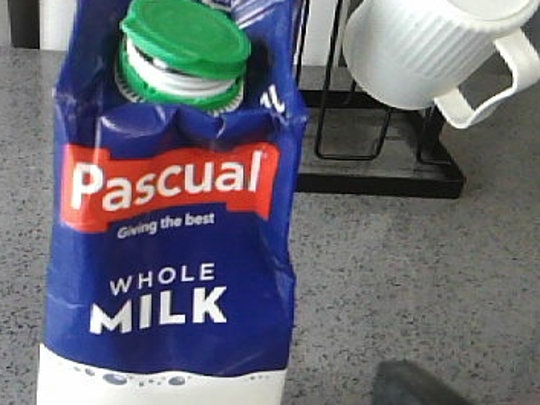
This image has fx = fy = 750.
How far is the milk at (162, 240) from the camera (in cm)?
18.8
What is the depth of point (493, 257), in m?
0.441
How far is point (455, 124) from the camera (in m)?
0.460
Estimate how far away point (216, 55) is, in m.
0.167
